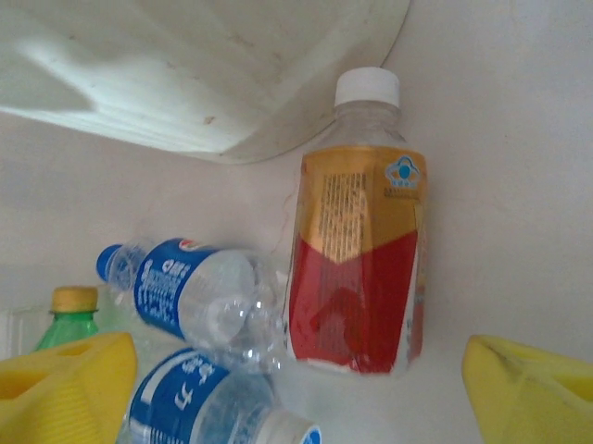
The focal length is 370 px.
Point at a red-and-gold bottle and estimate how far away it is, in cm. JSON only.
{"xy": [357, 268], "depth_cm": 13.9}
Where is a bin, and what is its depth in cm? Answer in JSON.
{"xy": [185, 74], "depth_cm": 12.8}
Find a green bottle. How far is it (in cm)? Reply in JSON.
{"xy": [69, 324], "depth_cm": 26.0}
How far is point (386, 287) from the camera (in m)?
0.138
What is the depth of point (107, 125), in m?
0.154
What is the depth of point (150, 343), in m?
0.267
